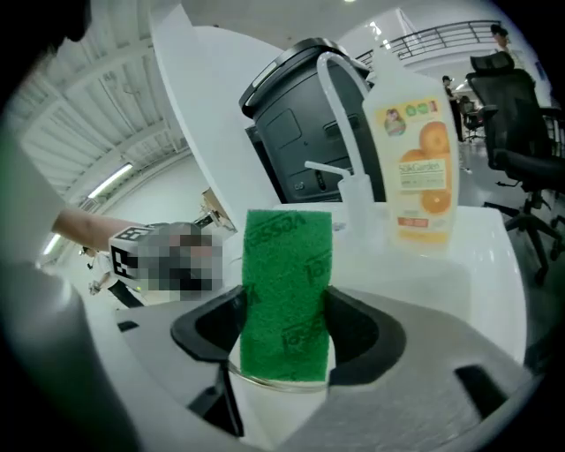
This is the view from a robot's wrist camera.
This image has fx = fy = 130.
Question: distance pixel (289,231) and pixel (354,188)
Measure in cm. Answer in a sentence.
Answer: Pixel (289,231) and pixel (354,188) sit about 17.0 cm from each other.

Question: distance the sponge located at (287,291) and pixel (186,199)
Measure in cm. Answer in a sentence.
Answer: The sponge located at (287,291) and pixel (186,199) sit about 424.0 cm from each other.

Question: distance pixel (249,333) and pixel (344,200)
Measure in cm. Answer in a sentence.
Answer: Pixel (249,333) and pixel (344,200) sit about 24.1 cm from each other.

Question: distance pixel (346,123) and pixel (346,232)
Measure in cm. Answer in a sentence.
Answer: Pixel (346,123) and pixel (346,232) sit about 21.4 cm from each other.

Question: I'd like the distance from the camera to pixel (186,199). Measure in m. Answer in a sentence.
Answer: The camera is separated from pixel (186,199) by 3.264 m.

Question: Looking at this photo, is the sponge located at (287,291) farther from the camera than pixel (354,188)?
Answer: No.

